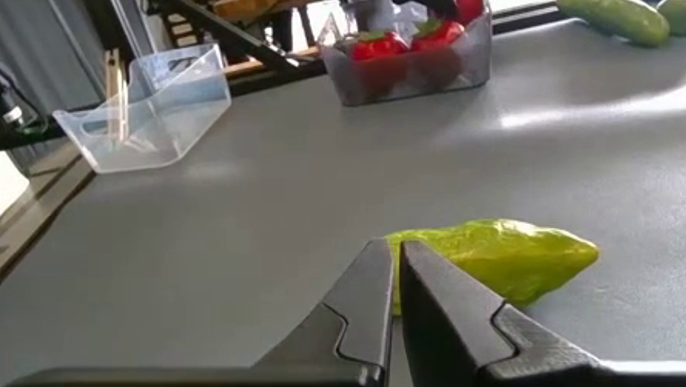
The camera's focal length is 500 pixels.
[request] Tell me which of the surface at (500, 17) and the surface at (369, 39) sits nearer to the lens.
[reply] It's the surface at (369, 39).
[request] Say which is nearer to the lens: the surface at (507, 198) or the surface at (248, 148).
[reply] Closer: the surface at (507, 198)
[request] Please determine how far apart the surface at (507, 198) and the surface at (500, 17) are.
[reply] ~0.483 m
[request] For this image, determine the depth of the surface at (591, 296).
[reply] 0.263 m.
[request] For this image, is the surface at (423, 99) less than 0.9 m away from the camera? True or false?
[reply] True
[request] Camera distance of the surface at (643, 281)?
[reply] About 0.262 m.
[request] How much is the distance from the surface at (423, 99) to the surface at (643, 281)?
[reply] Just about 0.356 m.
